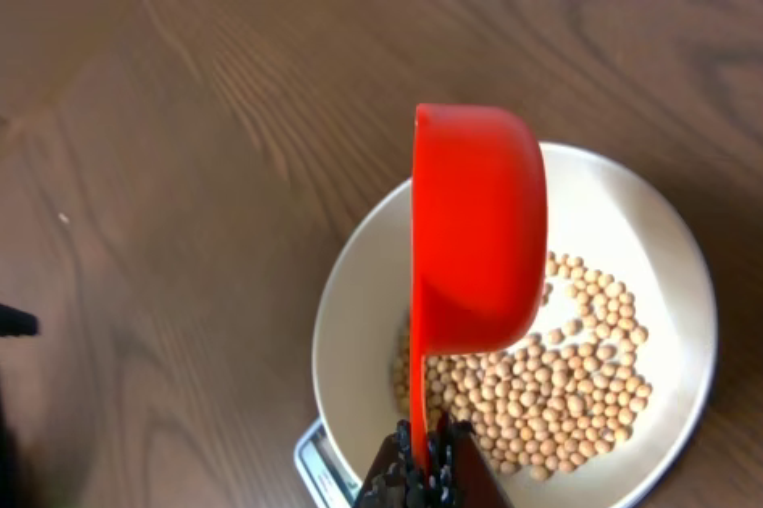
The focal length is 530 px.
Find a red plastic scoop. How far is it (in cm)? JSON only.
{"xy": [478, 168], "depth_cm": 9.8}
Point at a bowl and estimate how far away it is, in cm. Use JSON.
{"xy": [618, 226], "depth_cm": 21.5}
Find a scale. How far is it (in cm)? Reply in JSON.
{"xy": [331, 484], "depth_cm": 31.6}
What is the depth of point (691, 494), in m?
0.247
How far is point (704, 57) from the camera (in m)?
0.317
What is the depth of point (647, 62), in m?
0.333
